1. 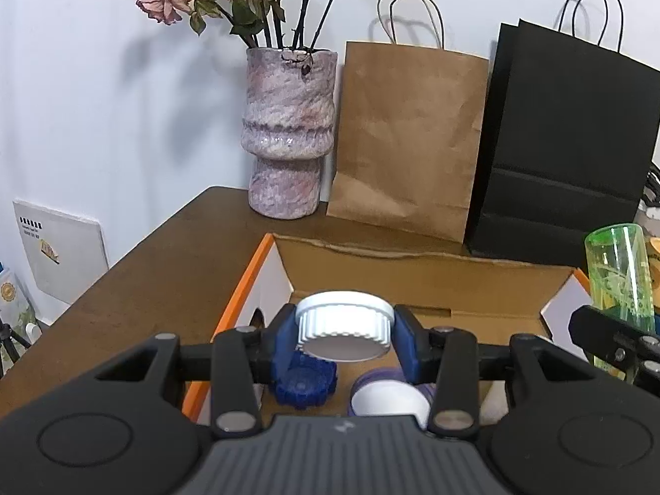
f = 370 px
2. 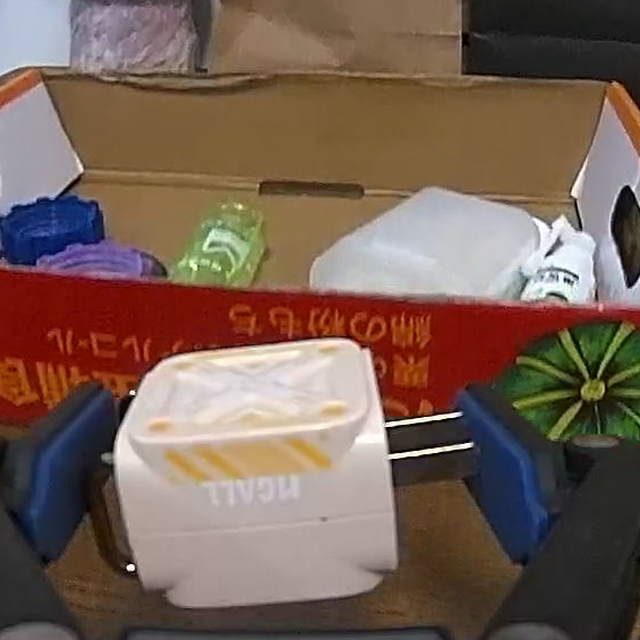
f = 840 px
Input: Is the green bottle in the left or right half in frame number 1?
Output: Right.
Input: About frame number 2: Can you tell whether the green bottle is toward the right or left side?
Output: Left.
